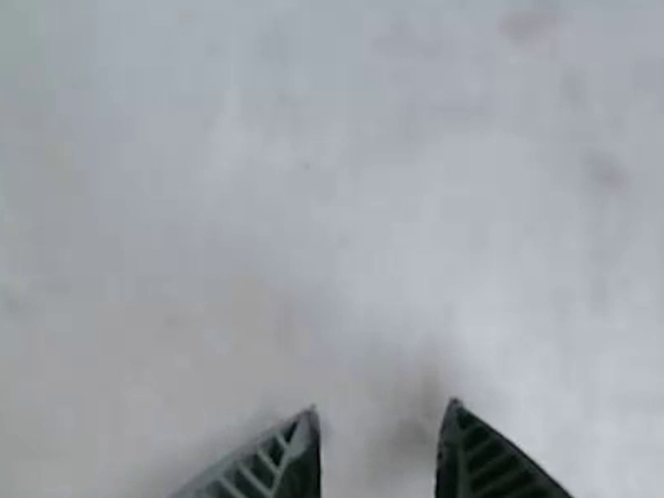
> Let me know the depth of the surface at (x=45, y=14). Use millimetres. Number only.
145
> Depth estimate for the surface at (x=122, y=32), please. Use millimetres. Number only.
142
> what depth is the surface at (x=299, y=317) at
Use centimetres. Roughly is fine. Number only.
14
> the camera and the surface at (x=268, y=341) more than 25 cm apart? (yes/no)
No.
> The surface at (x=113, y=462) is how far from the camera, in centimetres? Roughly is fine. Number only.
14
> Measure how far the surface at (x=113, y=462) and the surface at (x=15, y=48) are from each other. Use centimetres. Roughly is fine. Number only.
8
